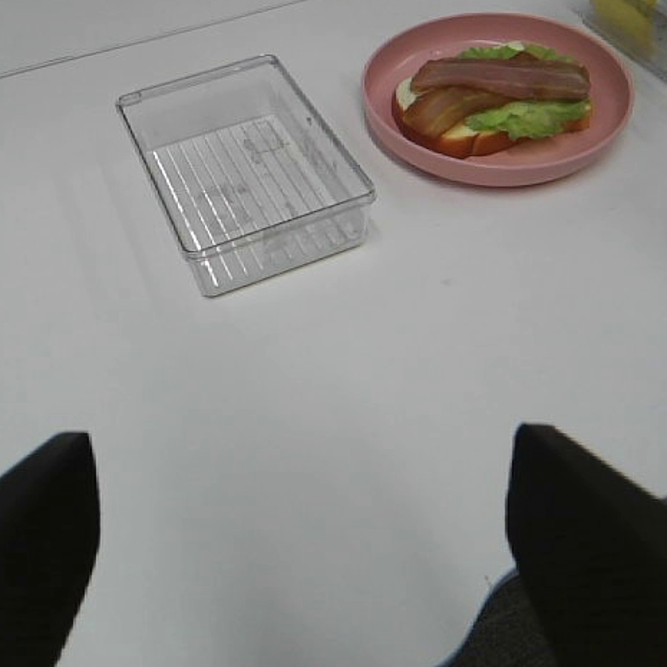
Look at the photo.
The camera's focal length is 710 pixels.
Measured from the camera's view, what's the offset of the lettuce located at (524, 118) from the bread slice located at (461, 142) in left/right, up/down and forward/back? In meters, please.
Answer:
Right 0.048 m; up 0.019 m; forward 0.004 m
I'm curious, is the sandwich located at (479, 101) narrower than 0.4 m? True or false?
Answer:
True
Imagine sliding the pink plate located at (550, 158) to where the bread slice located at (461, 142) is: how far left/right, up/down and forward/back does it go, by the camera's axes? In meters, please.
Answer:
Left 0.067 m; up 0.012 m; back 0.003 m
